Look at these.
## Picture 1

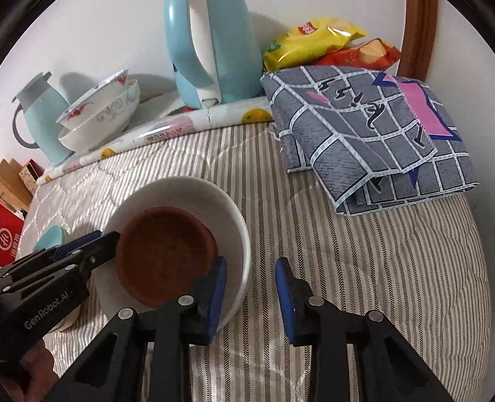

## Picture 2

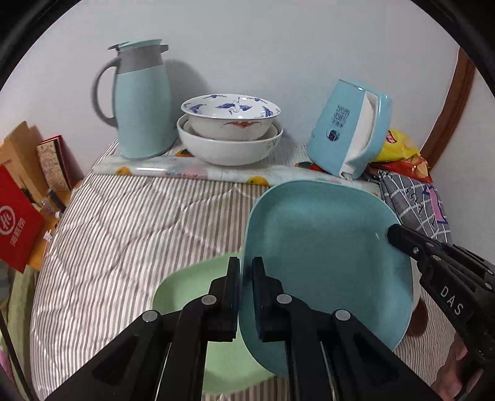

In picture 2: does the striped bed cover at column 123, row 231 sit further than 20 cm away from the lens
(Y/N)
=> Y
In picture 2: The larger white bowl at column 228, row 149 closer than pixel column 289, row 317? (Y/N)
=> N
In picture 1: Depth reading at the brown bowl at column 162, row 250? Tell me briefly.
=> Roughly 12.3 cm from the viewpoint.
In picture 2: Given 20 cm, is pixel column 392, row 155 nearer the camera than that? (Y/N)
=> N
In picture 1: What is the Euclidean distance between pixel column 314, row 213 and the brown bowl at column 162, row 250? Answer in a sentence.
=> That's roughly 13.3 cm.
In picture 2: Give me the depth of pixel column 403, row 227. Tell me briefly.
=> 12.0 cm, roughly.
